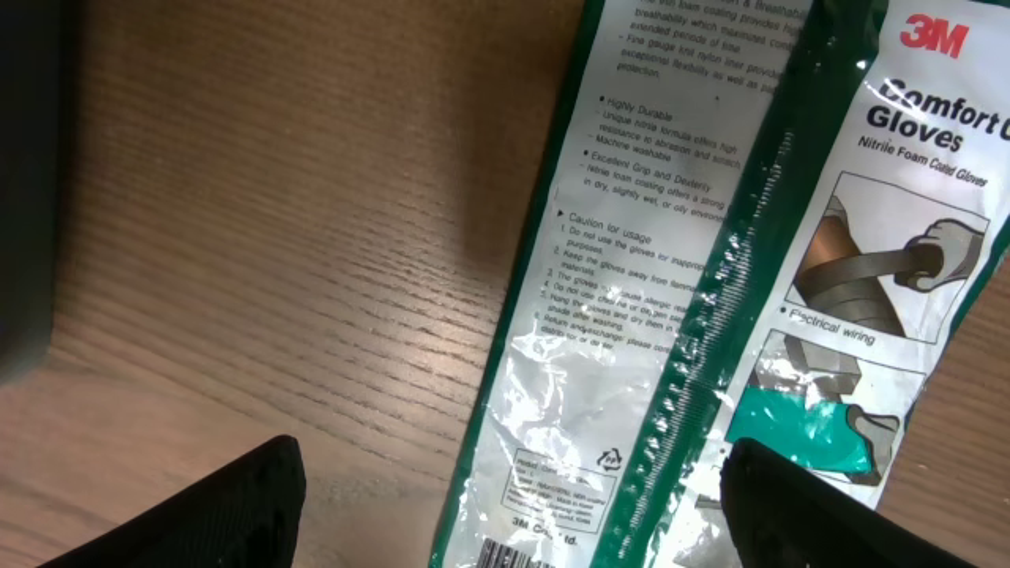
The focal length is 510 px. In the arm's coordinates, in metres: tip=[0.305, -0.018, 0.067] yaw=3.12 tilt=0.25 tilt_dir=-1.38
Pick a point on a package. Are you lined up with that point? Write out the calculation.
Package: at (766, 239)
Spot straight below the gripper: (518, 348)
Error right in the picture ≈ 0.069 m
Error up in the picture ≈ 0.037 m
Picture right, in the arm's axes = (cos(yaw), sin(yaw)) = (cos(3.12), sin(3.12)) = (-1.000, 0.022)
Picture up, in the arm's axes = (-sin(yaw), cos(yaw)) = (-0.022, -1.000)
Move = error right * picture right + error up * picture up = 0.069 * (-1.000, 0.022) + 0.037 * (-0.022, -1.000) = (-0.070, -0.035) m
New position = tip + move = (0.305, -0.018) + (-0.070, -0.035) = (0.235, -0.053) m
Length of the move = sqrt((-0.070)^2 + (-0.035)^2) = 0.078 m
Lined up (within 0.02 m)? 0.078 >= 0.02, so no
